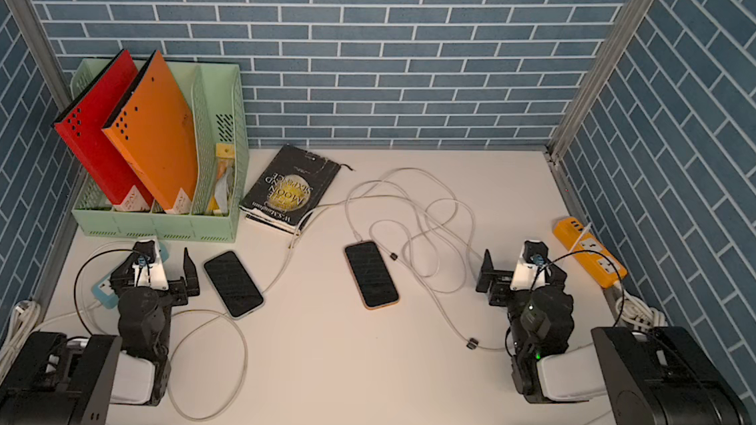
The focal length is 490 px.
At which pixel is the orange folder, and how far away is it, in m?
(159, 112), 0.984 m
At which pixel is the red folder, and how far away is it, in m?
(79, 127), 0.876 m
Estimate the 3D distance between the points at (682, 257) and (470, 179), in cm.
44.2
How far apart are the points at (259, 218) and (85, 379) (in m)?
0.628
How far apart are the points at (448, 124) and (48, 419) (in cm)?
104.6
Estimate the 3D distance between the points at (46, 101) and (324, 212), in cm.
66.3
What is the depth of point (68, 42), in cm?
104.1
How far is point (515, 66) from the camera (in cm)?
109.2
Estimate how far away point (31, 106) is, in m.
1.024
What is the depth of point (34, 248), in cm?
103.8
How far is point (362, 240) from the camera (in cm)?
106.0
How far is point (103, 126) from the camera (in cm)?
84.2
